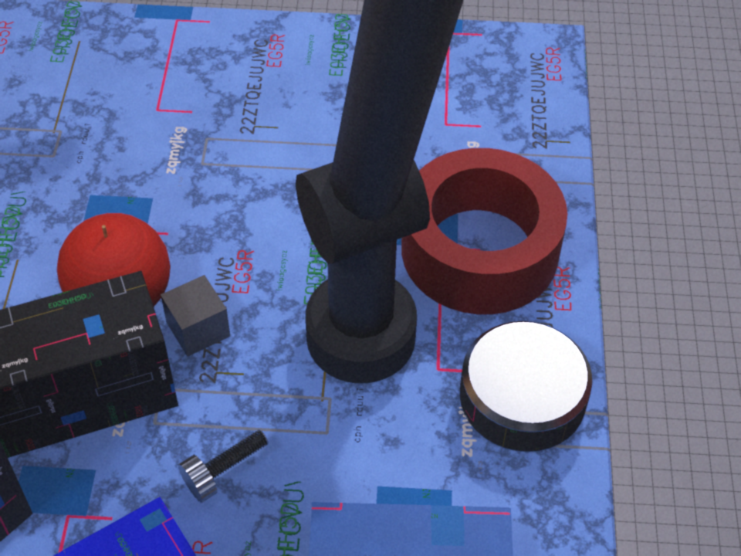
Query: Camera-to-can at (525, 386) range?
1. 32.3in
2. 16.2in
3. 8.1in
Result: 1
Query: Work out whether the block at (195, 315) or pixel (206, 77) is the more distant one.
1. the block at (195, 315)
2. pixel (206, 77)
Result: 2
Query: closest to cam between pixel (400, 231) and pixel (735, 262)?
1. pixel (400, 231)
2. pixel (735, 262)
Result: 1
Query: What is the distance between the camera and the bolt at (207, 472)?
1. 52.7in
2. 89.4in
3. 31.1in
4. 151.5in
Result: 3
